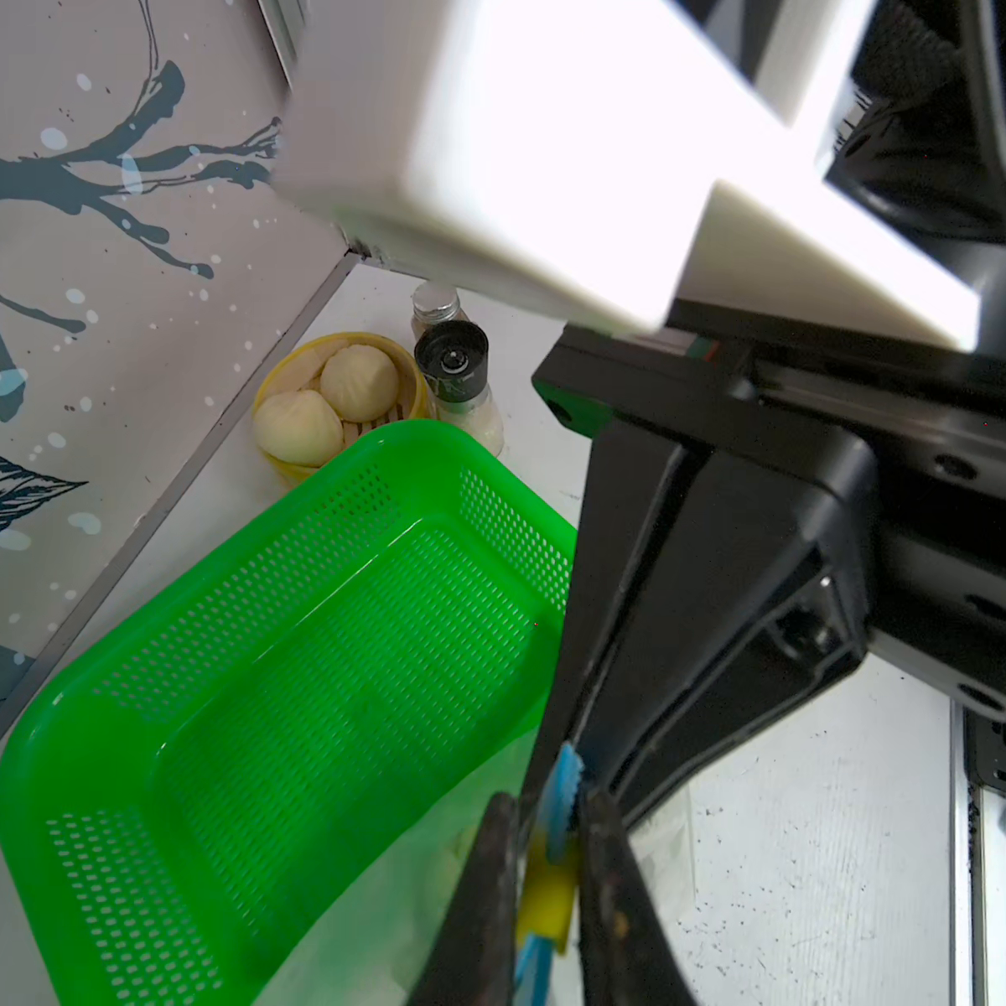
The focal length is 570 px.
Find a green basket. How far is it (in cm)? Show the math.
Pixel: (229, 756)
Edge pixels: (155, 598), (391, 842)
Apparent span = sqrt((391 - 155)^2 + (842 - 598)^2) = 339 px
Physical span ≈ 23.5 cm
Depth = focal length * physical span / apparent span = 570 * 23.5 / 339 = 39.5 cm
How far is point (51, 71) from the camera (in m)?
0.437
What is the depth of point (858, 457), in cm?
8.3
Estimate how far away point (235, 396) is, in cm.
65.7
